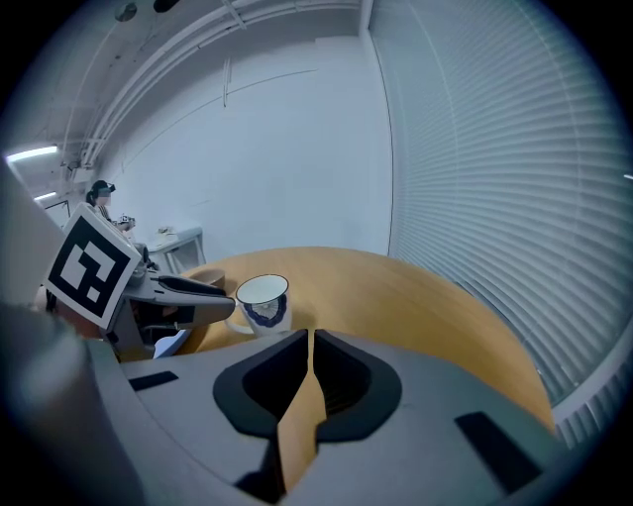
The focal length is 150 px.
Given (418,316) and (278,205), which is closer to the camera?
(418,316)

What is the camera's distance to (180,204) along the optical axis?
4.180ft

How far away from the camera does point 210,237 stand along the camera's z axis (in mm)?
1380

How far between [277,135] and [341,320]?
1.397 metres

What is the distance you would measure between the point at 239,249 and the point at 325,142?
124.9 cm

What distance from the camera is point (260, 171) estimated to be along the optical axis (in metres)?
1.145

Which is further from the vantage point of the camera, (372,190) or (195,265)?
(195,265)

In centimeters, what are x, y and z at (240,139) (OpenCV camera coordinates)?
(-66.7, -101.2, 104.9)

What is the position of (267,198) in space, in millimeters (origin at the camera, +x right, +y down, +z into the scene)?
(-419, -475, 1221)

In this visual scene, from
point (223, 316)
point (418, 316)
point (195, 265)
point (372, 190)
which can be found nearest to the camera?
point (223, 316)

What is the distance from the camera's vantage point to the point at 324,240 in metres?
1.310

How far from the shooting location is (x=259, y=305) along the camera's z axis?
0.159m

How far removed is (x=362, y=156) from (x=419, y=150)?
568 mm

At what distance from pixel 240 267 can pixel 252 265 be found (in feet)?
0.132

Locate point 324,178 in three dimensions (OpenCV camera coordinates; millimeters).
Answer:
(65, -598, 1132)

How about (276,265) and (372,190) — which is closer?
(276,265)

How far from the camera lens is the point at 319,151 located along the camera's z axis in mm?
1062

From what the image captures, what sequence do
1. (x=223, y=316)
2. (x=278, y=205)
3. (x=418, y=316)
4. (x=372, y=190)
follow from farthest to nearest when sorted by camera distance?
(x=278, y=205) > (x=372, y=190) > (x=418, y=316) > (x=223, y=316)

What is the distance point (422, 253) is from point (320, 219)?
0.841m

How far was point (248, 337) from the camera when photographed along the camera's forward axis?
20.8 cm

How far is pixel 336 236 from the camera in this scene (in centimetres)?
128.3

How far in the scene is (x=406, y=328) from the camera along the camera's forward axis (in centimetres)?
20.3

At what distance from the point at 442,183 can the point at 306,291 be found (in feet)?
1.962
